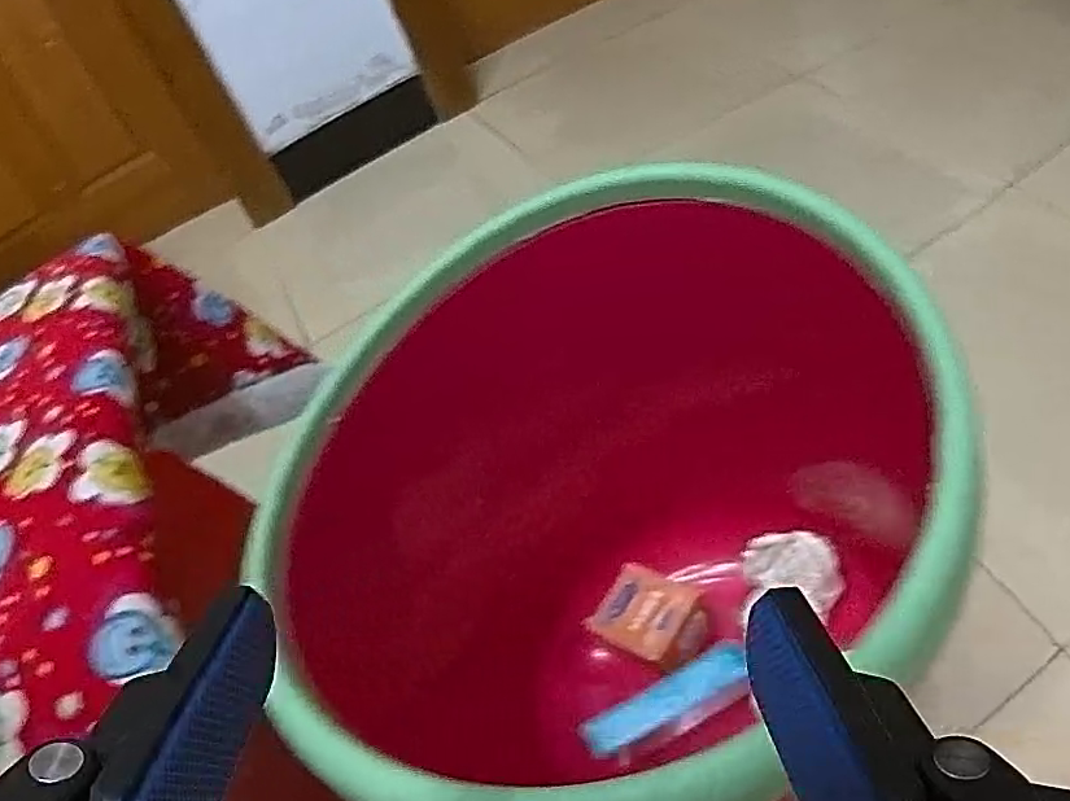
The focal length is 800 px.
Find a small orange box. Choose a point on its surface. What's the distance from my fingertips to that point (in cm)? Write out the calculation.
Where the fingertips would meet: at (525, 609), depth ~ 12.9 cm
Small orange box: at (647, 615), depth ~ 41.0 cm
Ahead = object depth - fingertip depth = 41.0 - 12.9 = 28.1 cm
Right of the fingertips ~ 6.7 cm
Down from the fingertips ~ 8.4 cm
Straight-line distance = sqrt(ahead**2 + right**2 + down**2) = sqrt(28.1**2 + 6.7**2 + 8.4**2) = 30.1 cm
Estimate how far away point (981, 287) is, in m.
0.888
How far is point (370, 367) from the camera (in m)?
0.321
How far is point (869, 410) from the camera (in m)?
0.284
